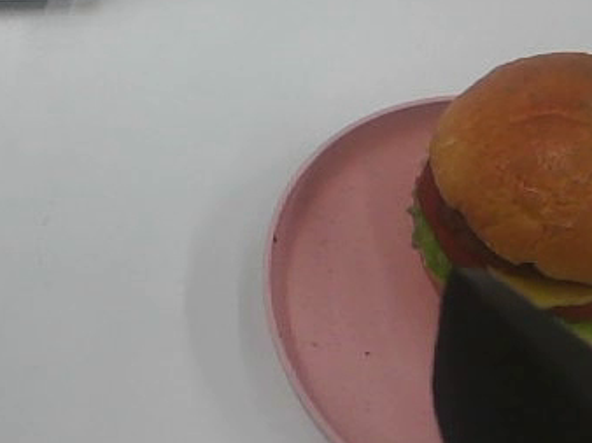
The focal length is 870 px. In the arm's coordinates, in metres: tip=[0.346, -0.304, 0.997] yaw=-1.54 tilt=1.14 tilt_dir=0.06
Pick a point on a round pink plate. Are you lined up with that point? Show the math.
Round pink plate: pixel (344, 302)
Spot straight below the gripper: below the image
Offset right in the image ≈ 0.062 m
Offset up in the image ≈ 0.141 m
Image right, in the arm's axes = (cos(yaw), sin(yaw)) = (cos(-1.54), sin(-1.54)) = (0.031, -1.000)
Image up, in the arm's axes = (-sin(yaw), cos(yaw)) = (1.000, 0.031)
Move = offset right · image right + offset up · image up = 0.062 · (0.031, -1.000) + 0.141 · (1.000, 0.031) = (0.143, -0.058) m
New position = tip + move = (0.346, -0.304) + (0.143, -0.058) = (0.489, -0.362) m
Length of the move = √(0.143² + (-0.058)²) = 0.154 m
Lined up (within 0.02 m)? 0.154 ≥ 0.02, so no
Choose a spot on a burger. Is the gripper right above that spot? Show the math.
Burger: pixel (573, 188)
Spot straight below the gripper: below the image
Offset right in the image ≈ 0.135 m
Offset up in the image ≈ 0.135 m
Image right, in the arm's axes = (cos(yaw), sin(yaw)) = (cos(-1.54), sin(-1.54)) = (0.031, -1.000)
Image up, in the arm's axes = (-sin(yaw), cos(yaw)) = (1.000, 0.031)
Move = offset right · image right + offset up · image up = 0.135 · (0.031, -1.000) + 0.135 · (1.000, 0.031) = (0.139, -0.131) m
New position = tip + move = (0.346, -0.304) + (0.139, -0.131) = (0.485, -0.435) m
Length of the move = √(0.139² + (-0.131)²) = 0.191 m
Lined up (within 0.02 m)? 0.191 ≥ 0.02, so no
